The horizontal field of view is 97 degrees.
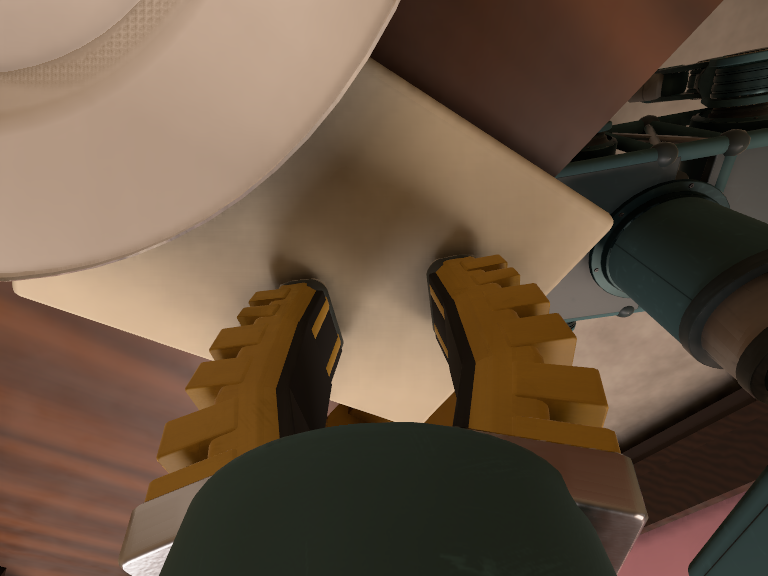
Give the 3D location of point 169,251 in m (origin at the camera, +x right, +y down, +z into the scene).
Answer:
(-0.074, -0.013, 0.117)

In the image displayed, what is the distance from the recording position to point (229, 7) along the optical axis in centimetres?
6.5

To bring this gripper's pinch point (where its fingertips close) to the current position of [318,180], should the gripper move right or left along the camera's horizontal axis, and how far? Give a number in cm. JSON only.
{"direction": "left", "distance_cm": 2.0}

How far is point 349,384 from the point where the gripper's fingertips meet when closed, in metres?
0.050

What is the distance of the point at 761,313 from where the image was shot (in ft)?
1.064

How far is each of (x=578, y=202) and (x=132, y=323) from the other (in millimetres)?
169

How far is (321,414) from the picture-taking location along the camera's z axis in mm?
101

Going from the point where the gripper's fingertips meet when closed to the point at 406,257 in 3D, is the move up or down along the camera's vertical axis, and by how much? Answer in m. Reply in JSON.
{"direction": "up", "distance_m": 0.023}

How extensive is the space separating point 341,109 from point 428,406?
13.1cm

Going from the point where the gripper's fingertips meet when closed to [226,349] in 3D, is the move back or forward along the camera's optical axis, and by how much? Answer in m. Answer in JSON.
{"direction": "back", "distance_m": 0.026}

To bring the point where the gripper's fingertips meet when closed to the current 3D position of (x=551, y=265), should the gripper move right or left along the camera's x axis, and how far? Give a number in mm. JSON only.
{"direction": "right", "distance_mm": 61}

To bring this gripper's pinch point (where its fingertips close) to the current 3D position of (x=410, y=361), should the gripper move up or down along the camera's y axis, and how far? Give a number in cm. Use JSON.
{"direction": "down", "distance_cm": 2.0}

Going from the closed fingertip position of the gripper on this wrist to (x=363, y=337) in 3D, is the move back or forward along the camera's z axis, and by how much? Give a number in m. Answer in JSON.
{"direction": "forward", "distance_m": 0.021}

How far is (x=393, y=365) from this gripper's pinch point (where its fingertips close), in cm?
3.7

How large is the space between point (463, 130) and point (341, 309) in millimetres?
74

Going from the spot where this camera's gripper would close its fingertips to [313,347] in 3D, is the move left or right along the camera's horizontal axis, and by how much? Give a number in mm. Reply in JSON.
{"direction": "left", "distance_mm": 21}

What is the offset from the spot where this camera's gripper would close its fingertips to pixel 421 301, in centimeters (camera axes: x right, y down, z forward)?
(1.5, -0.7, 1.2)

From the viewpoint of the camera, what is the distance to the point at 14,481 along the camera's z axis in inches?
8.93

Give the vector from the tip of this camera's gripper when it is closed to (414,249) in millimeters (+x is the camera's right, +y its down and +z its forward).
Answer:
(11, -25, 0)

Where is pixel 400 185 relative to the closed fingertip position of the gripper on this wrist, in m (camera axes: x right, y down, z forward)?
(0.006, -0.044, -0.012)
